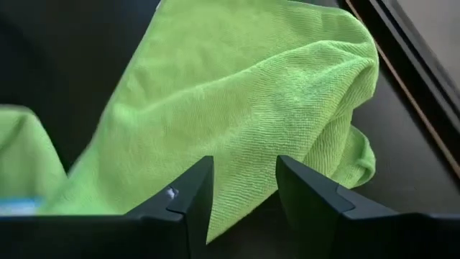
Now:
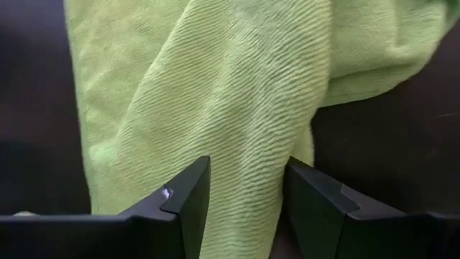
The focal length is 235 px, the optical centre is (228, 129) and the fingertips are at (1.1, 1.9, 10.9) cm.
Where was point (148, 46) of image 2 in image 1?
[201, 69]
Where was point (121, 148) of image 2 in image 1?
[144, 123]
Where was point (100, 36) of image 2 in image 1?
[173, 36]
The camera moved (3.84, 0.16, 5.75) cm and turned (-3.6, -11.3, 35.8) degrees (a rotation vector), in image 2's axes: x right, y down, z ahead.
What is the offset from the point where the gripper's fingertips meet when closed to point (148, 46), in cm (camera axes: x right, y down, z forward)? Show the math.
Same point in image 1: (201, 69)
Lens distortion: small
Corrected for the turn = (201, 69) rotated by (3.6, 11.3, -35.8) degrees = (210, 68)
Shift in x = 210 - 148 = 62 px
Pixels from centre = 210 - 228 = -18 px
Depth = (focal length · move right - pixels from centre · move ahead) / shift = (235 · 3.84 - (-18) · 5.75) / 62 = (902.4 - (-103.5)) / 62 = 1005.9 / 62 = 16.2 cm
Right of the camera = (x - centre x) · depth / focal length = (148 - 228) · 16.2 / 235 = -5.5 cm
Down from the camera = (y - centre y) · depth / focal length = (46 - 129) · 16.2 / 235 = -5.7 cm
Offset = (right, down, depth) - fingertips = (-5.5, -5.7, 16.2) - (1.1, 1.9, 10.9) = (-6.6, -7.6, 5.3) cm
Between the fingers? no
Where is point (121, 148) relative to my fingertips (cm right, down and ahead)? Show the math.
Same point in image 1: (144, 123)
Lens distortion: small
Corrected for the turn = (144, 123) rotated by (3.6, 11.3, -35.8) degrees = (198, 144)
Shift in x = 198 - 121 = 77 px
Pixels from centre = 198 - 228 = -30 px
Depth = (focal length · move right - pixels from centre · move ahead) / shift = (235 · 3.84 - (-30) · 5.75) / 77 = (902.4 - (-172.5)) / 77 = 1074.9 / 77 = 14.0 cm
Right of the camera = (x - centre x) · depth / focal length = (121 - 228) · 14.0 / 235 = -6.4 cm
Down from the camera = (y - centre y) · depth / focal length = (148 - 129) · 14.0 / 235 = 1.1 cm
Offset = (right, down, depth) - fingertips = (-6.4, 1.1, 14.0) - (1.1, 1.9, 10.9) = (-7.5, -0.8, 3.1) cm
Between the fingers? no
